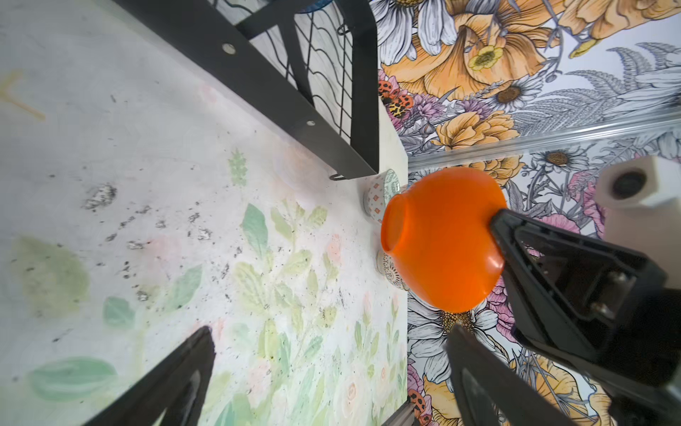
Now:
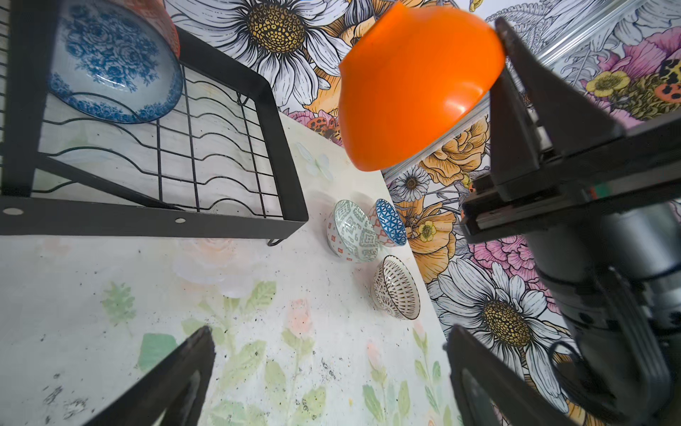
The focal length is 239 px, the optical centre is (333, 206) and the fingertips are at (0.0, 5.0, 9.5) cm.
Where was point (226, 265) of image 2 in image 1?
[303, 178]
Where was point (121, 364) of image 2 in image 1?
[232, 218]
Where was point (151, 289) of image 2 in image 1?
[258, 169]
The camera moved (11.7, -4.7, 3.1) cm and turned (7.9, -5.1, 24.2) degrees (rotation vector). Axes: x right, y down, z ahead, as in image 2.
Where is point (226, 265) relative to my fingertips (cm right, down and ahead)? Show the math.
Same point in image 1: (303, 178)
Lens distortion: small
Corrected for the turn = (303, 178) rotated by (-7.9, 5.1, -24.2) degrees = (322, 220)
Parallax in x = 322 - 226 = 96 px
Pixels from centre = 322 - 333 = -11 px
Depth = (focal length × move right - pixels from centre × move ahead) / parallax = (239 × 11.7 - (-11) × 3.1) / 96 = (2796.3 - (-34.1)) / 96 = 2830.4 / 96 = 29.5 cm
Right of the camera ≈ -13.2 cm
Down from the camera ≈ 6.8 cm
Offset = (right, down, depth) - fingertips = (-13.2, 6.8, 29.5) - (0.0, 5.0, 9.5) = (-13.2, 1.8, 20.0) cm
Would closing now pinch that exact spot? no
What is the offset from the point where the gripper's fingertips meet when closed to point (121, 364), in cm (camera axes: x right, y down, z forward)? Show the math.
Same point in image 1: (232, 218)
Lens distortion: small
Corrected for the turn = (232, 218) rotated by (-7.9, 5.1, -24.2) degrees = (274, 286)
Parallax in x = 274 - 121 = 153 px
Pixels from centre = 274 - 333 = -59 px
Depth = (focal length × move right - pixels from centre × move ahead) / parallax = (239 × 11.7 - (-59) × 3.1) / 153 = (2796.3 - (-182.9)) / 153 = 2979.2 / 153 = 19.5 cm
Right of the camera ≈ -17.3 cm
Down from the camera ≈ 12.1 cm
Offset = (right, down, depth) - fingertips = (-17.3, 12.1, 19.5) - (0.0, 5.0, 9.5) = (-17.3, 7.1, 10.0) cm
Would closing now pinch that exact spot? no
